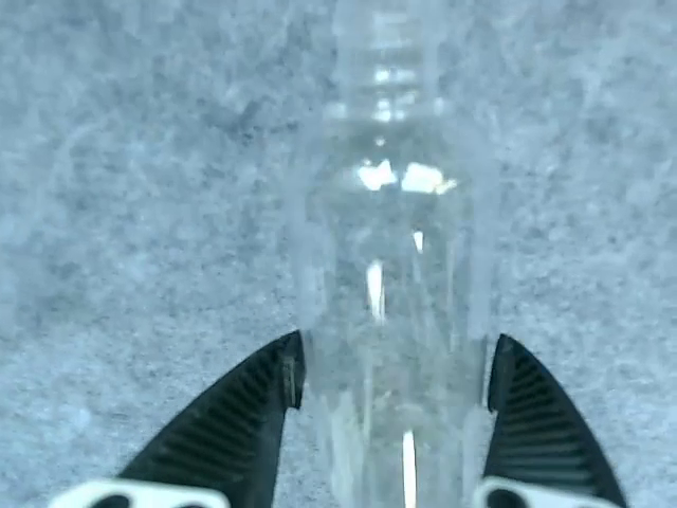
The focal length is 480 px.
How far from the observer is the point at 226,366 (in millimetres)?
146

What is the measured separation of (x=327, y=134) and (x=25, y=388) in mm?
134

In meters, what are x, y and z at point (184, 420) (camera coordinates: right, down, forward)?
(-0.032, 0.032, 0.092)

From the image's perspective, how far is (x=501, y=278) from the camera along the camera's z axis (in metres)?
0.124

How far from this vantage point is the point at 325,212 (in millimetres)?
114

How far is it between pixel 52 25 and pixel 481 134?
0.318 feet

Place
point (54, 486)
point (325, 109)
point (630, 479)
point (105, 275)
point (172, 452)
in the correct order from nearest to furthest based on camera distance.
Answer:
1. point (172, 452)
2. point (325, 109)
3. point (105, 275)
4. point (630, 479)
5. point (54, 486)

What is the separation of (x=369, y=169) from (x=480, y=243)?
0.033 m

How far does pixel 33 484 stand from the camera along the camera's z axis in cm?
18.2

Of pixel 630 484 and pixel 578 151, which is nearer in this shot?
pixel 578 151

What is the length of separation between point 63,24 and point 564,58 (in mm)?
107

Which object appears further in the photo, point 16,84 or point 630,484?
point 630,484

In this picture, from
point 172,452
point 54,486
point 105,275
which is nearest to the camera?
point 172,452

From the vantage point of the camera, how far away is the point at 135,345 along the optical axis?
0.476 ft

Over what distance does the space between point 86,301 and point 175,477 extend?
3.09 inches

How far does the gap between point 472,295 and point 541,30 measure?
2.40 inches

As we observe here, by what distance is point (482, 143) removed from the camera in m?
0.107

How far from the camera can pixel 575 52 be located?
98mm

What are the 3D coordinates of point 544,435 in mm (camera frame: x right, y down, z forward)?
(36, 33, 88)

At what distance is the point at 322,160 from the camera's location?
4.43 inches

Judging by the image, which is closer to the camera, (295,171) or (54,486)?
(295,171)

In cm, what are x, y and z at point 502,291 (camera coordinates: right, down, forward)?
(4.0, 1.0, 12.5)

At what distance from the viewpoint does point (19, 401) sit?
0.529 ft
